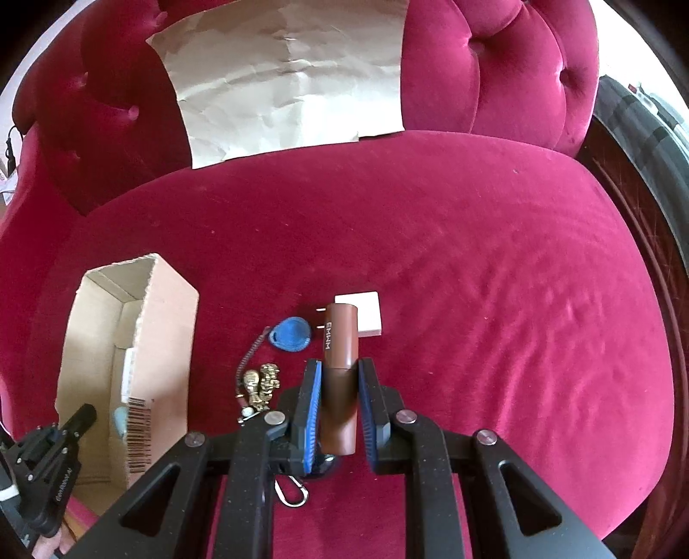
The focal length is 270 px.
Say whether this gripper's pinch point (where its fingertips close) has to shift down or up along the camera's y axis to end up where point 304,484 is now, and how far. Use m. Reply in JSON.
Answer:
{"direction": "down", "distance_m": 0.097}

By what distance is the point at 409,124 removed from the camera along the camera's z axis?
303 mm

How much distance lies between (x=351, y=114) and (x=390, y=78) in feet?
0.249

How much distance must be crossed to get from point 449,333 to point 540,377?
95mm

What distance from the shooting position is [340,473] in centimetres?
15.8

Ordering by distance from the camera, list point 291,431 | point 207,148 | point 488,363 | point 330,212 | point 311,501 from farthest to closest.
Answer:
1. point 207,148
2. point 330,212
3. point 488,363
4. point 311,501
5. point 291,431

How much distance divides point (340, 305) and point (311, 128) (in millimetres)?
285

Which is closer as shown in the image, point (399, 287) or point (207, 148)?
point (399, 287)

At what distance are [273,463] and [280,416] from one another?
0.017 meters

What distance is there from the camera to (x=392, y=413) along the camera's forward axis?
82 mm

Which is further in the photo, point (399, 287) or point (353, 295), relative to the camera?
point (399, 287)

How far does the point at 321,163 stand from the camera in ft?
0.923

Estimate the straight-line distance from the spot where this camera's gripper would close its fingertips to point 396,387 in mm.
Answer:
69

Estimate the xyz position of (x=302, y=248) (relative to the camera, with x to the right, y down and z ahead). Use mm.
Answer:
(-33, -45, 232)

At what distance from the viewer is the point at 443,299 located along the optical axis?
20.0 centimetres

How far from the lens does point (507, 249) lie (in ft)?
0.698

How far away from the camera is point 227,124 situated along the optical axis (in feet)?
0.941

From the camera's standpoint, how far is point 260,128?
296 mm

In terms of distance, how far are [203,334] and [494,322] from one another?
9.59 inches

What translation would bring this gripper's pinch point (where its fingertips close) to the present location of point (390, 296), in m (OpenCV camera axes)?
(0.039, -0.038, 0.077)

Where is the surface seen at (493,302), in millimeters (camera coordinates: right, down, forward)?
(128, 3, 195)

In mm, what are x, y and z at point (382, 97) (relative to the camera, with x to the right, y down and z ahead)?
(56, -267, 274)

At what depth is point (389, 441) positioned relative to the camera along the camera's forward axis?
0.234 feet

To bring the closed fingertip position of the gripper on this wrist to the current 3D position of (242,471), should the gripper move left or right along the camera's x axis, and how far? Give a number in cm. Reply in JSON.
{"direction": "left", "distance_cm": 2.5}

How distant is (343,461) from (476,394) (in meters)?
0.108

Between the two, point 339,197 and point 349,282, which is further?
point 339,197

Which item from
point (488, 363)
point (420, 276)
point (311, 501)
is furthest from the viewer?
point (420, 276)
